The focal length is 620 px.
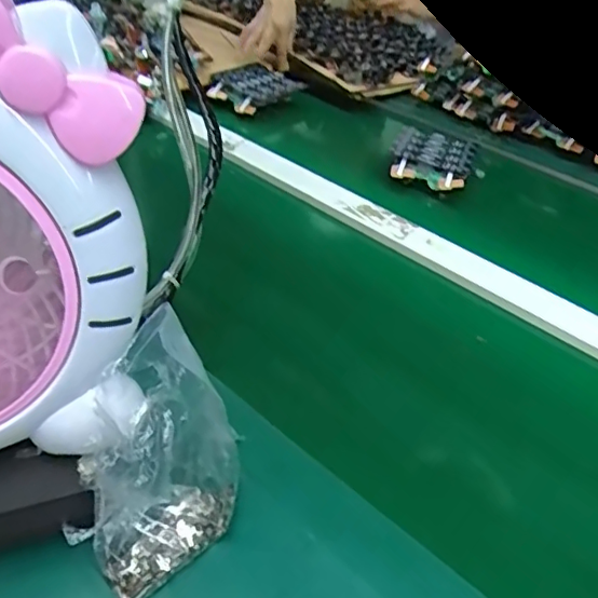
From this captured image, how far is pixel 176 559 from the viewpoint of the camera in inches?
15.35

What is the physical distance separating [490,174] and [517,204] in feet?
0.311

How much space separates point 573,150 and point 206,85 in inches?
23.35

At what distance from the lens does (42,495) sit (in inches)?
14.12

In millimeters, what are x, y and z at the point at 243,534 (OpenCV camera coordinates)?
(-37, 159, 414)

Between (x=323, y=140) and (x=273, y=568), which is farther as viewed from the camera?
(x=323, y=140)

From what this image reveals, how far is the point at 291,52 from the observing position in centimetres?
112.8

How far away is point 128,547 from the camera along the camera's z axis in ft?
1.272

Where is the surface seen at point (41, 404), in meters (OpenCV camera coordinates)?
(-0.146, 0.060, 0.349)

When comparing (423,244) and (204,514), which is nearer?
(204,514)

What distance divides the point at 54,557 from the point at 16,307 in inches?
7.13

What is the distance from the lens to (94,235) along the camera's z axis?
313 mm

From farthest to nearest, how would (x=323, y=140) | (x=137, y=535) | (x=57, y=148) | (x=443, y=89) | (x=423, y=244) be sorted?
1. (x=323, y=140)
2. (x=443, y=89)
3. (x=423, y=244)
4. (x=137, y=535)
5. (x=57, y=148)

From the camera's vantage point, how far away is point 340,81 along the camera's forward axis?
42.76 inches

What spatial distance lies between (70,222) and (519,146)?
881mm

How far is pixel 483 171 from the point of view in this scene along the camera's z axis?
3.578 feet

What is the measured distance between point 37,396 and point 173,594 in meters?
0.152

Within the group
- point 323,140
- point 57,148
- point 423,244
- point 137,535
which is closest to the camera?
point 57,148

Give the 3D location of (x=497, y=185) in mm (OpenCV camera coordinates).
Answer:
(359, -207, 1116)

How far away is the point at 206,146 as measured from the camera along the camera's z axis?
568 millimetres

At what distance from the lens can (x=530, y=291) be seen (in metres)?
0.808

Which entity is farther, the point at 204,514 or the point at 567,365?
the point at 567,365

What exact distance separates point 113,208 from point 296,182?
1.997 feet
